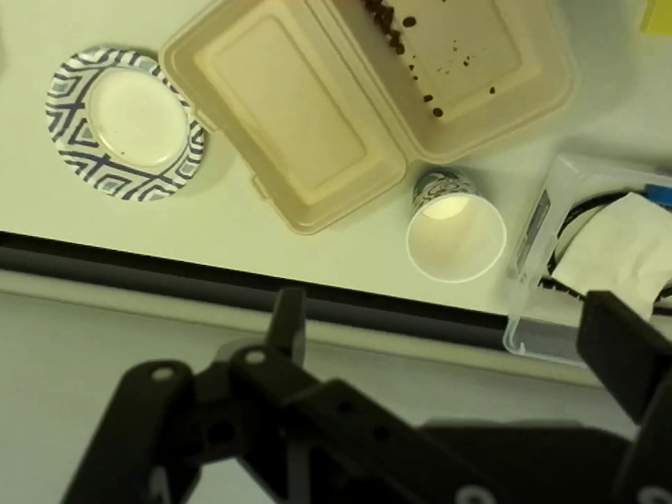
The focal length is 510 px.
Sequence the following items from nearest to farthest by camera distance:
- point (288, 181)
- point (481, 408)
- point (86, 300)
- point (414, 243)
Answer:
point (414, 243)
point (288, 181)
point (481, 408)
point (86, 300)

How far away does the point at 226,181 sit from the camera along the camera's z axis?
1.820ft

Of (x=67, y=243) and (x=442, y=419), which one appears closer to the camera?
(x=442, y=419)

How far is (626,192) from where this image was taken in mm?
529

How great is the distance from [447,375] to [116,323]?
0.411 meters

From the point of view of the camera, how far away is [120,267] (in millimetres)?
663

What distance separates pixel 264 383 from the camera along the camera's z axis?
0.105m

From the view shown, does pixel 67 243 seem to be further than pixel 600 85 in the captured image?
Yes

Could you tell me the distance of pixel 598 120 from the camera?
499 mm

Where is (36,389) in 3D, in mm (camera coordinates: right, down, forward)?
(-310, 142, 536)

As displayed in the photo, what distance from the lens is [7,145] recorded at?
0.552m

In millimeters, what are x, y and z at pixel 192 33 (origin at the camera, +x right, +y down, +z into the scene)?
(-130, -198, 469)

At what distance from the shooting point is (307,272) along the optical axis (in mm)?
606

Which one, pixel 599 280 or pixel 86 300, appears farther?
pixel 86 300

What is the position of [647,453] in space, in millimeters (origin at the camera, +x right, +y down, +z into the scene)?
(47, 31, 77)

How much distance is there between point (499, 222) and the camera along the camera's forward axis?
0.444m

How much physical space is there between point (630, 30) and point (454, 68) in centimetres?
15.7

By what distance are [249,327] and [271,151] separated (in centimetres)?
23.9

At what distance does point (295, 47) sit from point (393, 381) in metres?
0.387

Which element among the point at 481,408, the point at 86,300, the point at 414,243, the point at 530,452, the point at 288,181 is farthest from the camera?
the point at 86,300

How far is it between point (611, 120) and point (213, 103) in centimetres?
38.6

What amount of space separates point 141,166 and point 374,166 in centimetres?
24.5

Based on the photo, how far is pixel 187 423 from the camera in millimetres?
108
